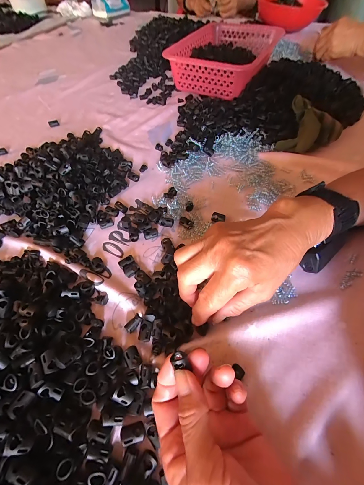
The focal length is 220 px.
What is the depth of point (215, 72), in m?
0.537
